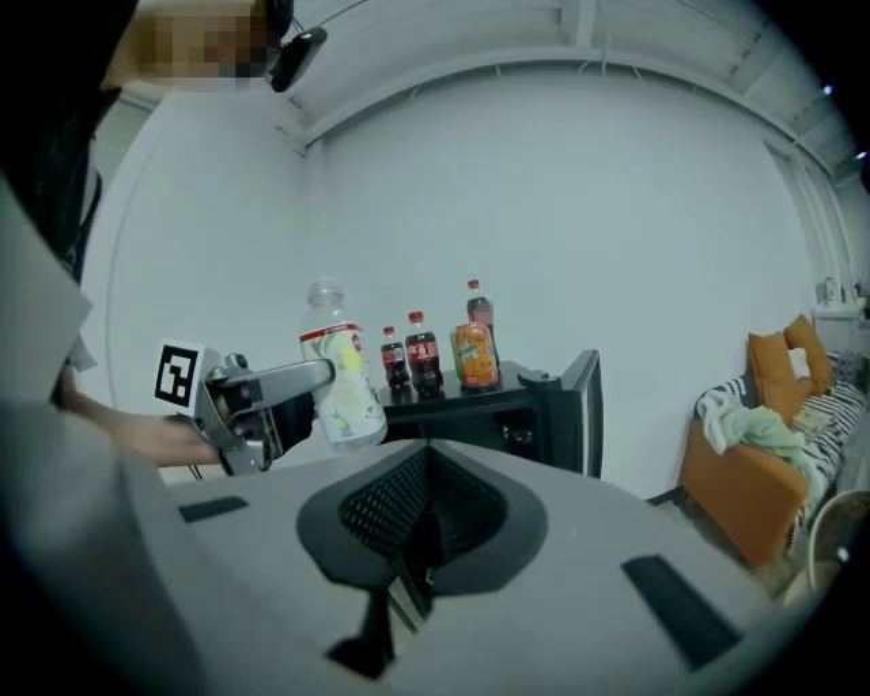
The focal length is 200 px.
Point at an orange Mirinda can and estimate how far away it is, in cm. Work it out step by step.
Position in the image: (476, 348)
Endpoints: (459, 358), (493, 353)
Size in the image = √((493 - 459)² + (358 - 353)²) = 34 px
Actual size ≈ 6.0 cm
Distance from the camera = focal length · actual size / size in the image = 200 · 6.0 / 34 = 35.3 cm
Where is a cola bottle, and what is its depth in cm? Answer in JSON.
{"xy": [390, 351], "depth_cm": 51.4}
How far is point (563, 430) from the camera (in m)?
0.251
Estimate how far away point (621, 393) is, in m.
0.684
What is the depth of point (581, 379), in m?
0.278
